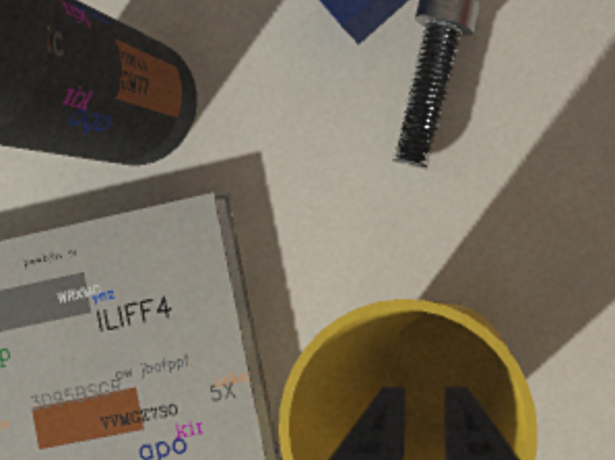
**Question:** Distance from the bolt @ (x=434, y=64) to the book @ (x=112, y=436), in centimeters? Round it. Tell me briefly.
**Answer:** A string stretched from the book @ (x=112, y=436) to the bolt @ (x=434, y=64) would measure 20 cm.

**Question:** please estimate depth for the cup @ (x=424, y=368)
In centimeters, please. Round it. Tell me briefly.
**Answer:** Looking through the camera, the cup @ (x=424, y=368) is about 31 cm away.

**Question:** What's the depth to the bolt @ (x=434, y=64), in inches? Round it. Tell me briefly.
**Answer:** The bolt @ (x=434, y=64) sits 12 in from the camera.

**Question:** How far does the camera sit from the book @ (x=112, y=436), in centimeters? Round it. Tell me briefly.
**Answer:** The book @ (x=112, y=436) is at a depth of 34 cm.

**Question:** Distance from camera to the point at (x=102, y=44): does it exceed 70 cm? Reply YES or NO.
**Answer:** NO

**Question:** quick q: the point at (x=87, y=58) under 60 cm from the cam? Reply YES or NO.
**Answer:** YES

